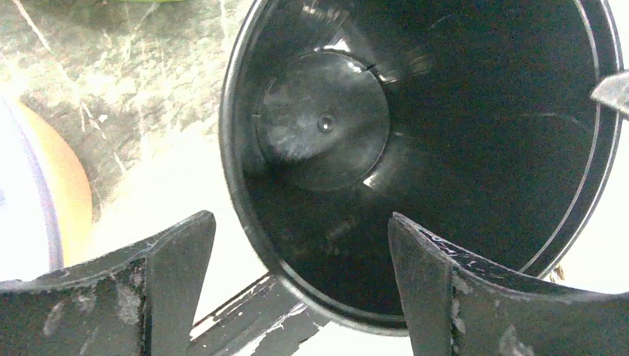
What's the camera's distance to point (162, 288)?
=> 98 millimetres
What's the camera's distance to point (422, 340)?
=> 102 millimetres
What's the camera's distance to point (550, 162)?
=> 223 millimetres
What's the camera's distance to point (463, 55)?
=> 257 millimetres
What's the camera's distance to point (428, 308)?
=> 97 millimetres
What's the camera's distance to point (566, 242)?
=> 204 millimetres
